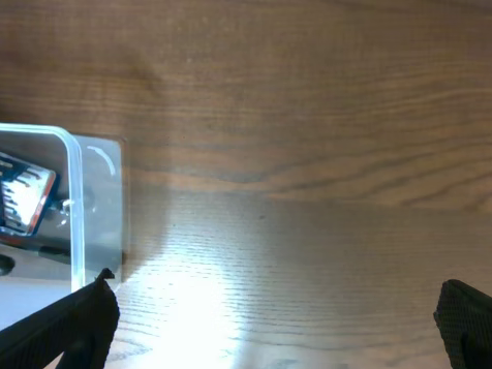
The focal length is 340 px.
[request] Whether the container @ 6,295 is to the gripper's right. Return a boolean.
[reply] false
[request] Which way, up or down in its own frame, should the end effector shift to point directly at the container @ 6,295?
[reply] down
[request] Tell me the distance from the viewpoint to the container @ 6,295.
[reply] about 37.6 cm
